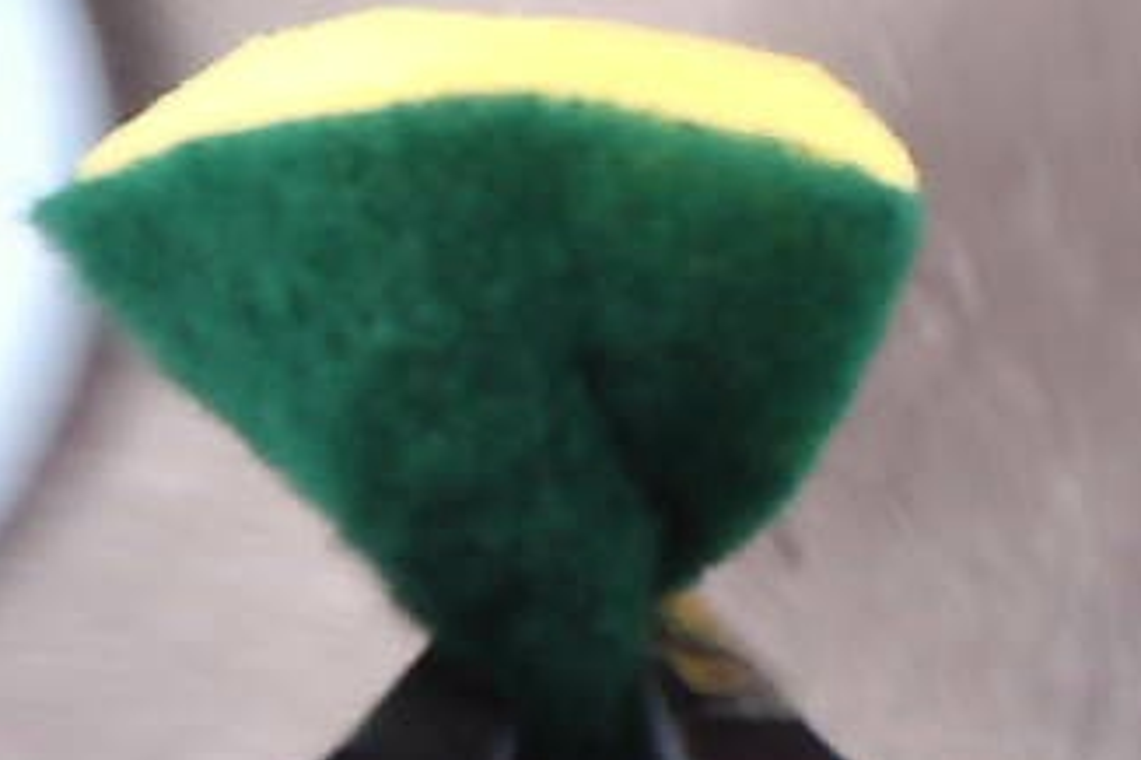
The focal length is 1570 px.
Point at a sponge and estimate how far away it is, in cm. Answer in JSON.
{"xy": [537, 288], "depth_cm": 9.7}
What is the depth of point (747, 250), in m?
0.100
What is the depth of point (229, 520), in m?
0.268
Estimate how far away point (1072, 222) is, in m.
0.281
